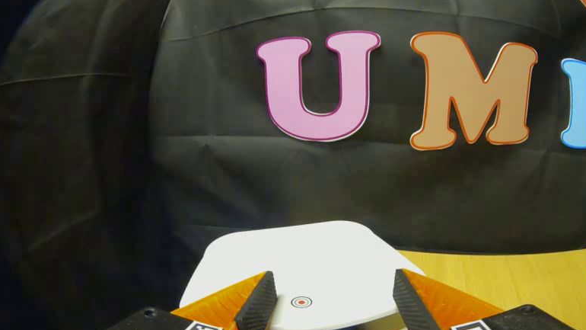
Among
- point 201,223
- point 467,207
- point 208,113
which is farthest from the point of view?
point 201,223

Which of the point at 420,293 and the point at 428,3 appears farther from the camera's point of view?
the point at 428,3

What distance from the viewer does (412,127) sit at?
1.585ft

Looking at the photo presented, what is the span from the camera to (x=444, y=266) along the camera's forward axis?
0.45m

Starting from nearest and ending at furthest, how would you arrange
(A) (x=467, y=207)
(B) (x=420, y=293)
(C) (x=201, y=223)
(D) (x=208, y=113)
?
(B) (x=420, y=293) < (A) (x=467, y=207) < (D) (x=208, y=113) < (C) (x=201, y=223)

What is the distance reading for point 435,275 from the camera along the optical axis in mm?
432

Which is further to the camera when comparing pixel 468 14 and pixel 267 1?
pixel 267 1

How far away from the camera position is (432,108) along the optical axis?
443 millimetres

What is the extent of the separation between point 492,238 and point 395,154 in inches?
16.65

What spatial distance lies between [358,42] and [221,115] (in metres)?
0.42

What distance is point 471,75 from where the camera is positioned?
1.225 ft

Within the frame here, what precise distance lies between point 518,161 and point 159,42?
44.72 inches

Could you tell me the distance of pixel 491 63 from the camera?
1.131ft

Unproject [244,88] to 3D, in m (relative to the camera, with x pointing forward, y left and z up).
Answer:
(0.606, 0.135, 0.227)

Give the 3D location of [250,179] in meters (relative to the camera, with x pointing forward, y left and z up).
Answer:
(0.684, 0.125, -0.047)

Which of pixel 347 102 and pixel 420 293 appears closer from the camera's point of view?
pixel 420 293

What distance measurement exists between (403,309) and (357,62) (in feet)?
1.73

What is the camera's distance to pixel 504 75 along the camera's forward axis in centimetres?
33.6

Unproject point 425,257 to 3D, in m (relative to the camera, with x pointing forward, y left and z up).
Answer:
(0.509, -0.327, -0.276)

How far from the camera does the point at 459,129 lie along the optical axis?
436mm

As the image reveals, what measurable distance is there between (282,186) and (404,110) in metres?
0.39

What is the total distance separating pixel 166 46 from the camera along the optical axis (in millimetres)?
629

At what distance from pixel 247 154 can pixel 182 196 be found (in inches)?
12.67
